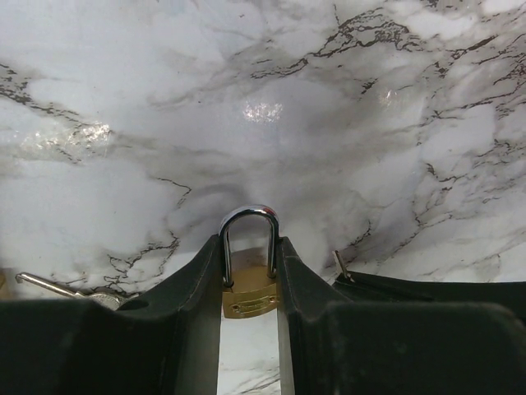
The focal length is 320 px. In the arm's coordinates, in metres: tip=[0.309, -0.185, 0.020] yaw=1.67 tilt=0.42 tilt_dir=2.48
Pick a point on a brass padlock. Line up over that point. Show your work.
Brass padlock: pixel (249, 288)
Going straight down, the gripper lands at: (247, 232)
Offset right in the picture ≈ -0.003 m
Offset up in the picture ≈ -0.022 m
Picture right, in the arm's axes = (cos(yaw), sin(yaw)) = (cos(1.67), sin(1.67)) = (-0.099, 0.995)
Picture up, in the arm's axes = (-sin(yaw), cos(yaw)) = (-0.995, -0.099)
Move = offset right * picture right + offset up * picture up = -0.003 * (-0.099, 0.995) + (-0.022) * (-0.995, -0.099) = (0.022, -0.001) m
Target = tip + move = (0.309, -0.185) + (0.022, -0.001) = (0.331, -0.186) m
Distance to move = sqrt(0.022^2 + (-0.001)^2) = 0.022 m
Lined up already (within 0.02 m)? 0.022 >= 0.02, so no
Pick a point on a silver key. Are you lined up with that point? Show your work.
Silver key: pixel (62, 291)
Going straight down, the gripper lands at: (247, 232)
Offset right in the picture ≈ -0.085 m
Offset up in the picture ≈ -0.014 m
Picture right, in the arm's axes = (cos(yaw), sin(yaw)) = (cos(1.67), sin(1.67)) = (-0.099, 0.995)
Picture up, in the arm's axes = (-sin(yaw), cos(yaw)) = (-0.995, -0.099)
Move = offset right * picture right + offset up * picture up = -0.085 * (-0.099, 0.995) + (-0.014) * (-0.995, -0.099) = (0.022, -0.083) m
Target = tip + move = (0.309, -0.185) + (0.022, -0.083) = (0.331, -0.268) m
Distance to move = sqrt(0.022^2 + (-0.083)^2) = 0.086 m
Lined up (within 0.02 m)? 0.086 >= 0.02, so no
